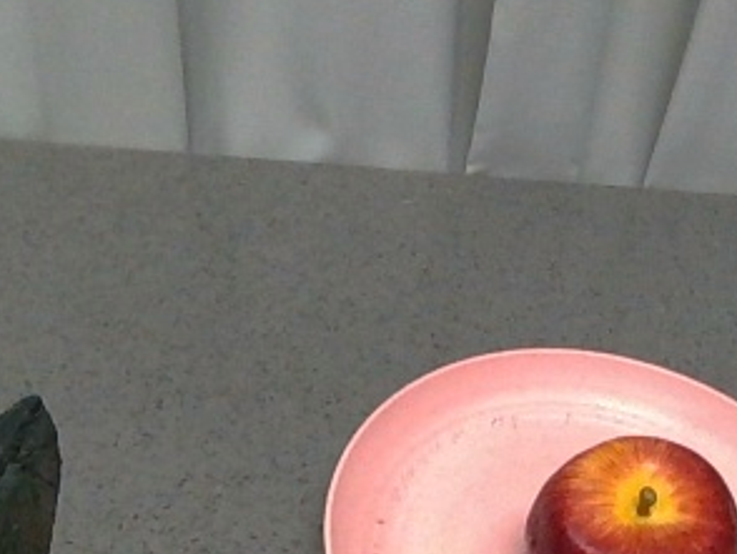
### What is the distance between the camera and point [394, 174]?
72.2 centimetres

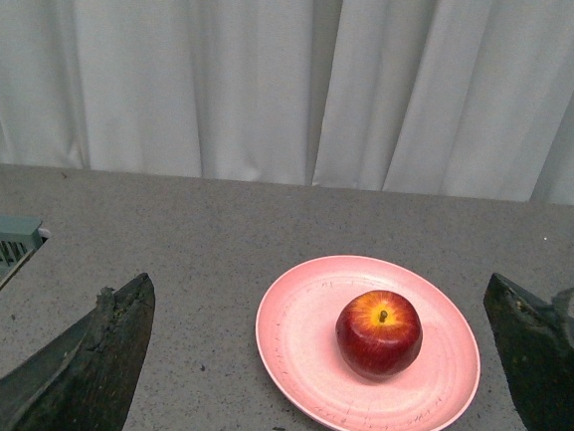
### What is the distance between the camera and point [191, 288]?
48.8 centimetres

